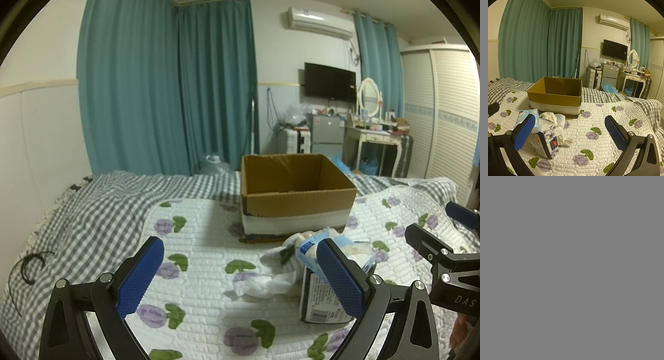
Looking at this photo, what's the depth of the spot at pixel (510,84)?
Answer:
56.7 centimeters.
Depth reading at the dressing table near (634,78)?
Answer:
166.6 centimeters.
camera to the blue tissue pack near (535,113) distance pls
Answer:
16.8 centimeters.
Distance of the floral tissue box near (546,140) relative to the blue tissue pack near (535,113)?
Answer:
6.7 centimeters.
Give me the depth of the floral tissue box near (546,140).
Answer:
14.1 centimeters.
